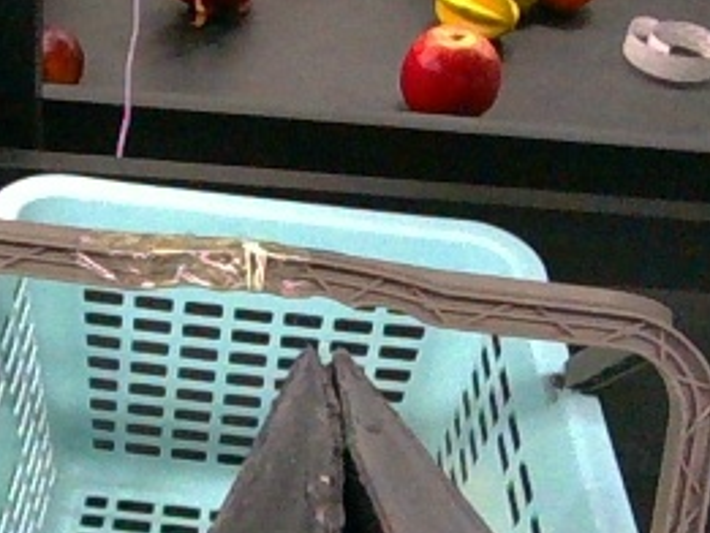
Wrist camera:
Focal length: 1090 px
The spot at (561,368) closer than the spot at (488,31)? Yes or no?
yes
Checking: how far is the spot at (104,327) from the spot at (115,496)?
roughly 114 millimeters
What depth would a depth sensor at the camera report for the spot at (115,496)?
roughly 654 millimeters
